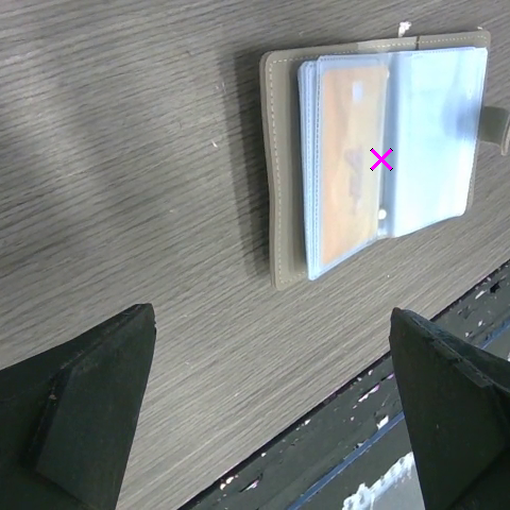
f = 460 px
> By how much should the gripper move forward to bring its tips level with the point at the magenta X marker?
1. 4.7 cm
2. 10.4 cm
2
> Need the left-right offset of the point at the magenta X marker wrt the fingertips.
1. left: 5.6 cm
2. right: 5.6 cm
2
